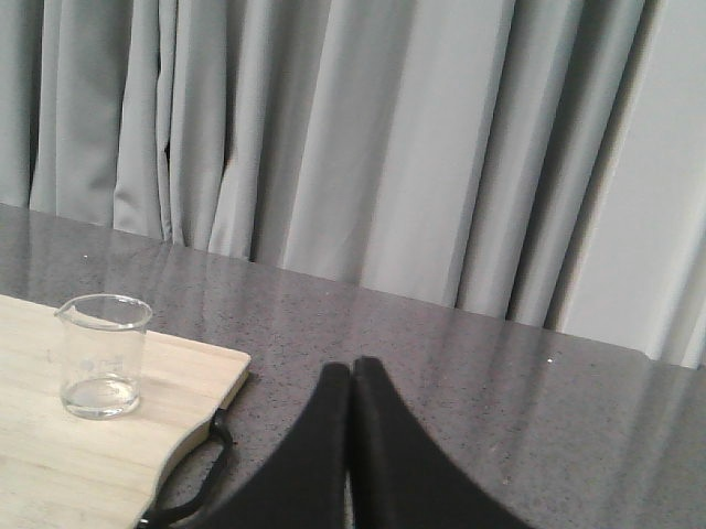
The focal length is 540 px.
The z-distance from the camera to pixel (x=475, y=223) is 0.730 meters.
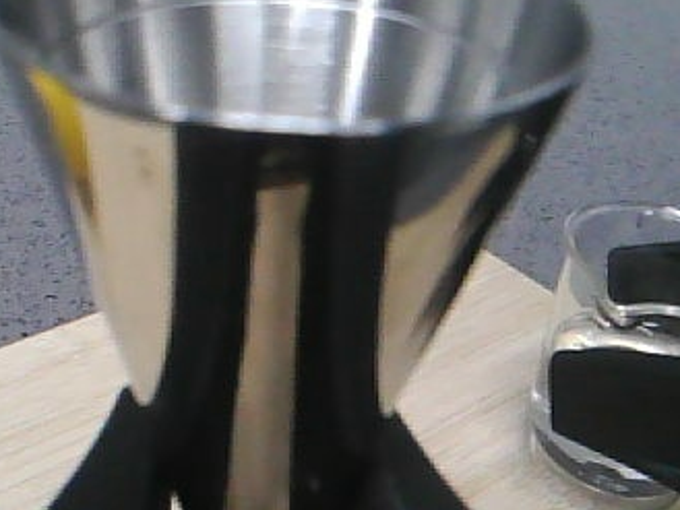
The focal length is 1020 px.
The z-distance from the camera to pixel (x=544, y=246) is 0.412 meters.
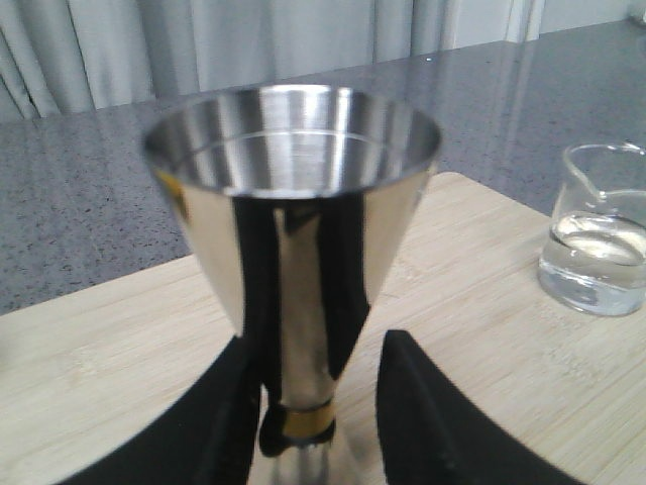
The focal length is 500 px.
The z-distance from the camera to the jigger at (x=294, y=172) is 0.102 meters.
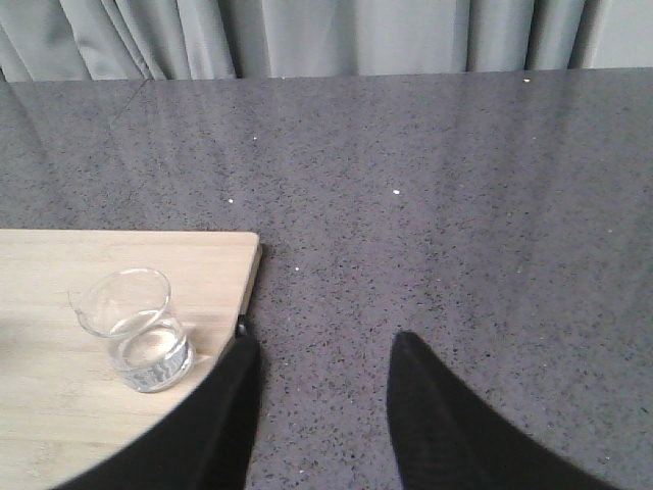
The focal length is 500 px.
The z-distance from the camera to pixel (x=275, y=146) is 0.529 meters.
